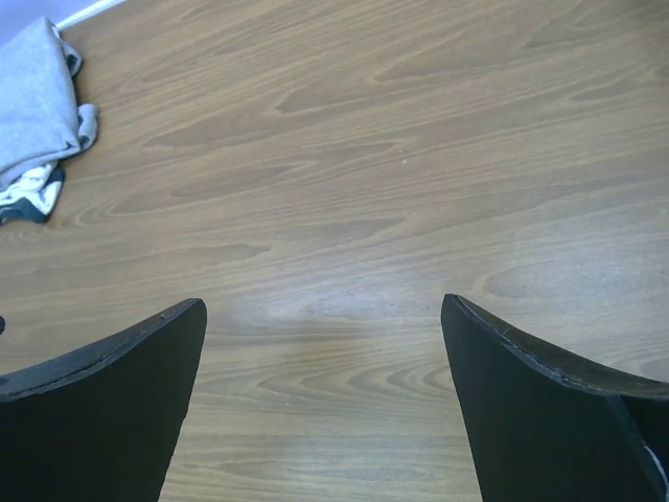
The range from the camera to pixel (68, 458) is 75mm.
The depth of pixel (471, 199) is 345mm.
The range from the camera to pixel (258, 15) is 472mm.
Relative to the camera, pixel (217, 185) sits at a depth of 449mm.
